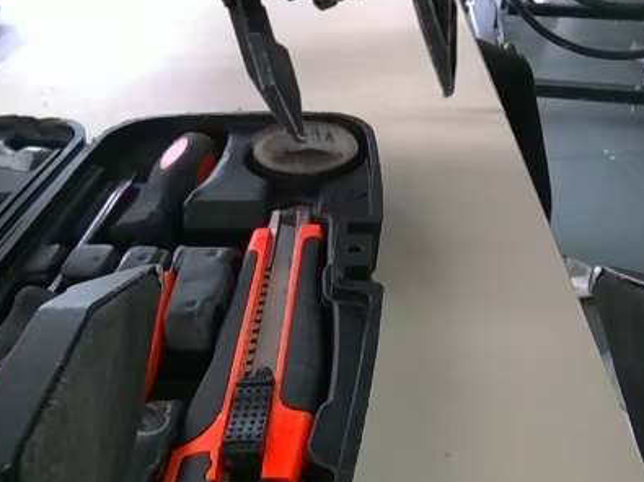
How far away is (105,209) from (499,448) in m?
0.190

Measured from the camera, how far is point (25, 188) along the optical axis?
0.281 metres

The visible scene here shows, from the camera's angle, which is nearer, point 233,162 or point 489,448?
point 489,448

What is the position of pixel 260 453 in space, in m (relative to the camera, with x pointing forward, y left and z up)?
(0.163, 0.016, -0.054)

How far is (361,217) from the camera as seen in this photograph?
244 millimetres

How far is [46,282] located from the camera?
238 millimetres

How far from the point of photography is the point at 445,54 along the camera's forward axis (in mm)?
287

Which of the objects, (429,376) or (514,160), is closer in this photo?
(429,376)

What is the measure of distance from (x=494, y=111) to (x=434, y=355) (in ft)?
0.687

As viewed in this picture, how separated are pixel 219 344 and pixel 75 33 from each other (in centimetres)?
47.6

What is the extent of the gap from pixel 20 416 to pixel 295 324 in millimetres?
147

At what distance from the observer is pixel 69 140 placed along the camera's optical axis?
0.337 meters

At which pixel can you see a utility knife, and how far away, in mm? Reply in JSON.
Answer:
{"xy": [264, 385], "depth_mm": 186}

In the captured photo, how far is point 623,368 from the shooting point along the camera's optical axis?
0.302 feet

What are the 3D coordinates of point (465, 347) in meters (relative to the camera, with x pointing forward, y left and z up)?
(0.223, -0.050, -0.037)

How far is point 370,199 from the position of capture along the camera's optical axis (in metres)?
0.257

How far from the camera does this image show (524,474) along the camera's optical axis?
178mm

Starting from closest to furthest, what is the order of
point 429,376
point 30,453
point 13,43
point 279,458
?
point 30,453 → point 279,458 → point 429,376 → point 13,43
